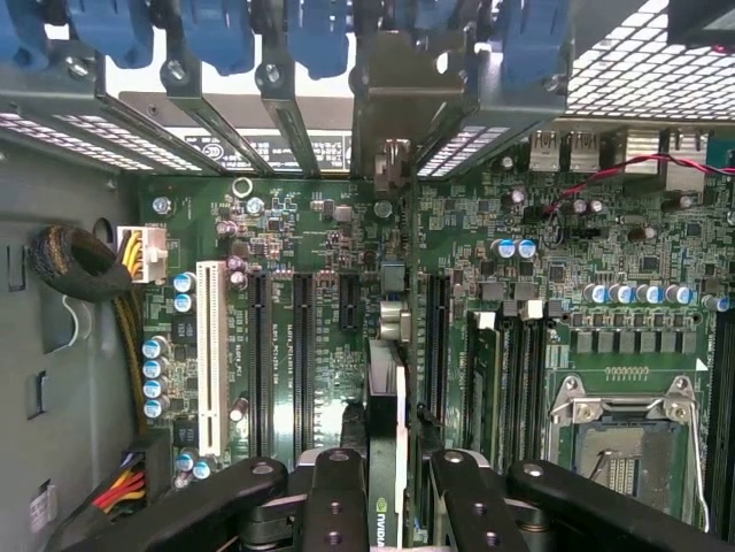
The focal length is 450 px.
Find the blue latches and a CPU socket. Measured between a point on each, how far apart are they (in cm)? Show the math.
Blue latches: pixel (317, 29), depth ≈ 8.4 cm
CPU socket: pixel (626, 431), depth ≈ 21.9 cm
Difference across the image ≈ 18.2 cm
Depth difference = 21.9 - 8.4 = 13.5 cm
Total distance = sqrt(difference across the image^2 + depth difference^2) = sqrt(18.2^2 + 13.5^2) = 22.7 cm
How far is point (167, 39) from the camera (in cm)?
9.2
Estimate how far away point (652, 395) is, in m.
0.219
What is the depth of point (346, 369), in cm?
21.1
